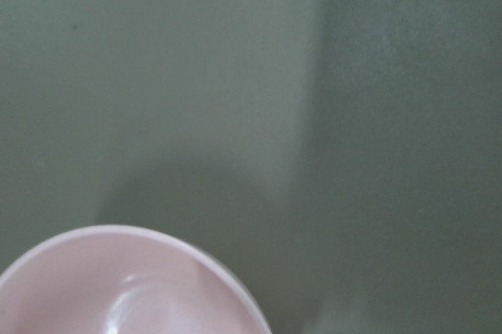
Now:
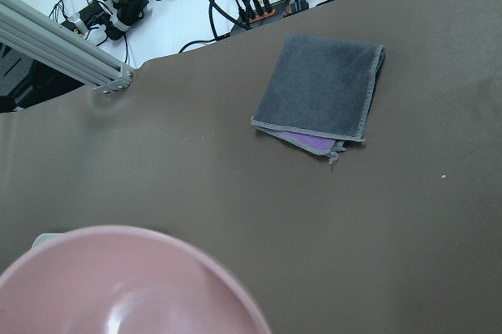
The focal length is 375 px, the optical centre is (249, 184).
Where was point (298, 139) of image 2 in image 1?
out of view
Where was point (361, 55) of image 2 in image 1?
out of view
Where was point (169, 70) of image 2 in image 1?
out of view
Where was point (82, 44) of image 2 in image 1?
out of view
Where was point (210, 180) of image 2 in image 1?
out of view
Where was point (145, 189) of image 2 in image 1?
out of view
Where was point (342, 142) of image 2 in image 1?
out of view
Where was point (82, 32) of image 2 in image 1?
out of view
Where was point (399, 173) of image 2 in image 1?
out of view
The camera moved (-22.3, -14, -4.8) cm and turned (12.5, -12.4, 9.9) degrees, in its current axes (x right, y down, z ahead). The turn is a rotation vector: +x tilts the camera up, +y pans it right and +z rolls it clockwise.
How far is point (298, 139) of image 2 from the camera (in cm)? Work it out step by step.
In image 1: out of view, so can't triangulate
Depth by eye ~ 41.8 cm
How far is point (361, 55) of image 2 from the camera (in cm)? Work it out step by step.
In image 1: out of view, so can't triangulate
Depth by eye ~ 39.3 cm
